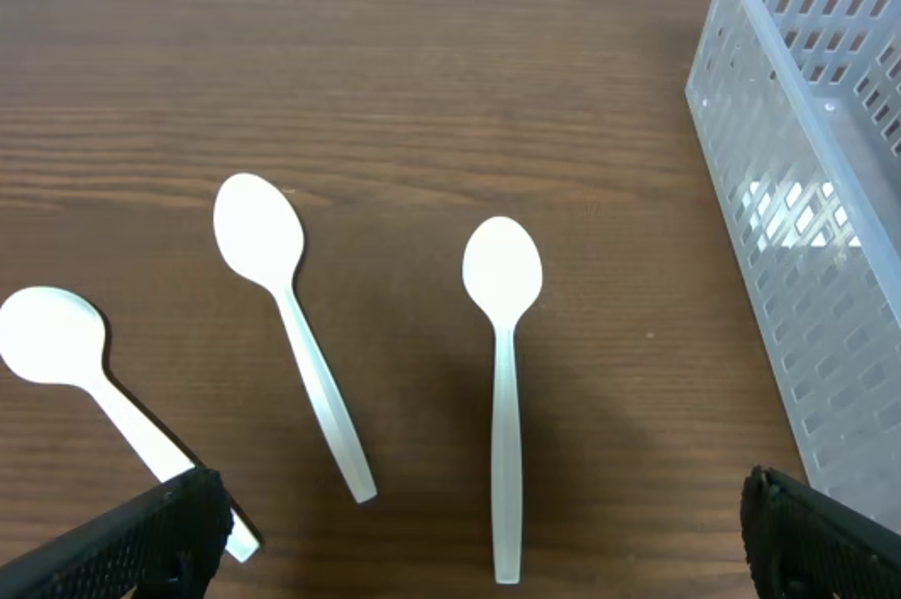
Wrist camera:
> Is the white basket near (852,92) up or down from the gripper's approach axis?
up
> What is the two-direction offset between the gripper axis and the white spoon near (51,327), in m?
left by 0.183 metres and down by 0.039 metres
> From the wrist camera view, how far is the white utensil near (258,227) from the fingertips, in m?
approx 0.209 metres
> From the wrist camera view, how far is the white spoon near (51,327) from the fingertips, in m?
approx 0.230 metres
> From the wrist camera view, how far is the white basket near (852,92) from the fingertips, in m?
approx 0.375 metres
